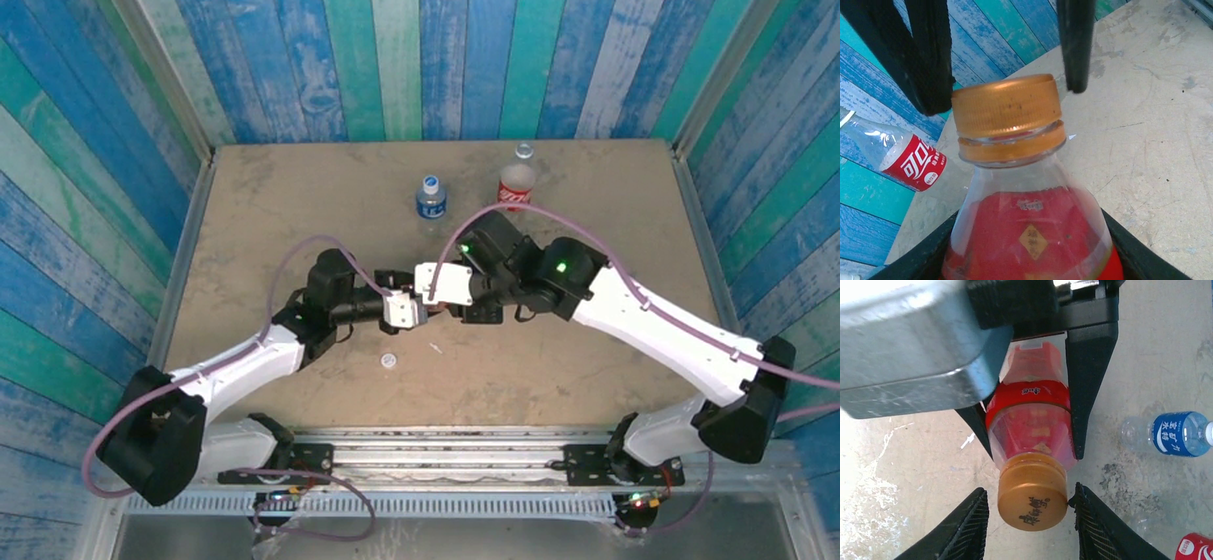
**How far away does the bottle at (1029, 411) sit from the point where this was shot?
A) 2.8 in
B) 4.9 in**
B

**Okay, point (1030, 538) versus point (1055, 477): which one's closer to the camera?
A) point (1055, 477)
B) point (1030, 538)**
A

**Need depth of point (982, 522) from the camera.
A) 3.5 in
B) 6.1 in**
A

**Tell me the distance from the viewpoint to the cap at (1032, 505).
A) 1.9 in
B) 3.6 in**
B

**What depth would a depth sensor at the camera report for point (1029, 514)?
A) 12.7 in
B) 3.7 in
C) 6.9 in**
B

